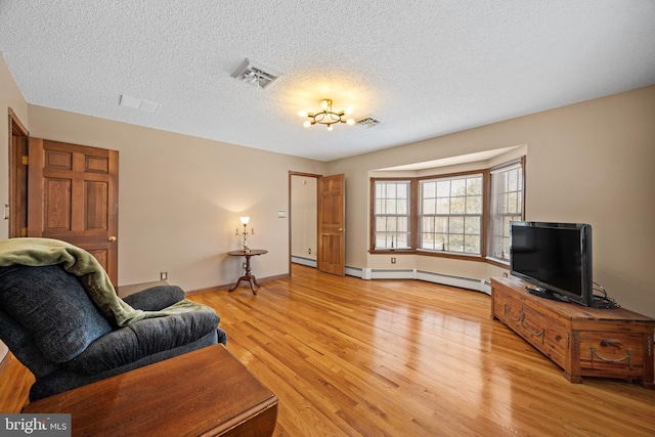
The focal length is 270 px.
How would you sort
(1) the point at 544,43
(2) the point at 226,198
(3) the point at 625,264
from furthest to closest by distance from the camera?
(2) the point at 226,198 > (3) the point at 625,264 > (1) the point at 544,43

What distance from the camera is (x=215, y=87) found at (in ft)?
8.34

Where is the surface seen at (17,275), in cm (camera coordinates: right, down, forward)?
(-114, 21, 98)

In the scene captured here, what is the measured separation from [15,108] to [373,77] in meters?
3.35

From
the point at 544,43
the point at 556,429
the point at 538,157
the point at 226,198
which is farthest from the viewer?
the point at 226,198

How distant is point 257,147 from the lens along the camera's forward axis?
473 centimetres

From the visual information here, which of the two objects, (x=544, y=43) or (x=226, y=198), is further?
(x=226, y=198)

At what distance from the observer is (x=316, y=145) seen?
4605 millimetres

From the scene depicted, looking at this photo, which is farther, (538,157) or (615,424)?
(538,157)

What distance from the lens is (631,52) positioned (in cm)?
198

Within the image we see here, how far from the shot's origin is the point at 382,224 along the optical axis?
17.2 feet

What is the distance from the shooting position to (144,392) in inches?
32.9

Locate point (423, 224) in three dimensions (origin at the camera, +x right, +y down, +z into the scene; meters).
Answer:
(1.82, 0.12, 5.04)

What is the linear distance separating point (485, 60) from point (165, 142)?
3.97 m

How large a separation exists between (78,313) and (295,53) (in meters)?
2.04

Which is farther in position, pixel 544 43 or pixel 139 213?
pixel 139 213

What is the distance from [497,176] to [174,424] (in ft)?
15.3

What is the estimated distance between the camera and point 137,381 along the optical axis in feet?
2.91

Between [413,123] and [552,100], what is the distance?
1.41m

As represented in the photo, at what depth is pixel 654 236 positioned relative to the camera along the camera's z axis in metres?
2.36

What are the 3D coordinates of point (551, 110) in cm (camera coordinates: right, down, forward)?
(252, -122, 299)

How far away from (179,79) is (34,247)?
1934mm

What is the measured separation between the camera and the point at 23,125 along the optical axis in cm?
272
